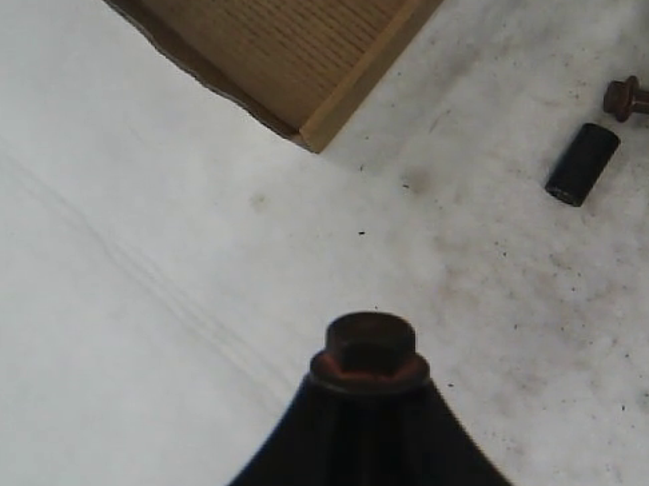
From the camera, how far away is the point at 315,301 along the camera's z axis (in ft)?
1.020

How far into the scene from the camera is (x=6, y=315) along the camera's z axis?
1.108 ft

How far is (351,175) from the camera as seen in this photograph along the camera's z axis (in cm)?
31.1

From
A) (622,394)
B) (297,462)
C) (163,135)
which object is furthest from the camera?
(163,135)

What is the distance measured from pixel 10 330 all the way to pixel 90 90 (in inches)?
4.93

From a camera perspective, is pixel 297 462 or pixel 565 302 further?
pixel 565 302

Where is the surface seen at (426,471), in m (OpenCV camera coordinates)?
(0.013, 0.029, 0.083)

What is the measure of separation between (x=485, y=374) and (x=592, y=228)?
0.081 metres

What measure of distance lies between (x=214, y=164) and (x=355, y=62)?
0.084 meters

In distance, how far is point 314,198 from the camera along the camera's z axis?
31.4 centimetres

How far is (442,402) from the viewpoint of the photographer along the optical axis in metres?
0.102

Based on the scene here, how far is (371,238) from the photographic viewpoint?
0.308m

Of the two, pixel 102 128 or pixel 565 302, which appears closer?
pixel 565 302

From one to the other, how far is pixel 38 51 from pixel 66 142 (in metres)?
0.049

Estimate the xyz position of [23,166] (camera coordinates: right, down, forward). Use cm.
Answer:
(-15.0, -3.9, 34.0)

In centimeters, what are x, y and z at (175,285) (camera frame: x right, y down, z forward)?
(-7.2, 2.0, 32.3)

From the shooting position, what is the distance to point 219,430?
316mm

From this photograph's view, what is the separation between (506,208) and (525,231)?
0.013 meters

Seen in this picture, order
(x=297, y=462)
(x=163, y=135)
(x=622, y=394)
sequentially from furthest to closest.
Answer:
(x=163, y=135)
(x=622, y=394)
(x=297, y=462)

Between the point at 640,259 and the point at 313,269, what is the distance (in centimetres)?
14.7

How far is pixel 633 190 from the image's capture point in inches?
11.35

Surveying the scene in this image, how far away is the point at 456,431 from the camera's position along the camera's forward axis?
0.092 meters

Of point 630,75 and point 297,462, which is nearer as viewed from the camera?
point 297,462
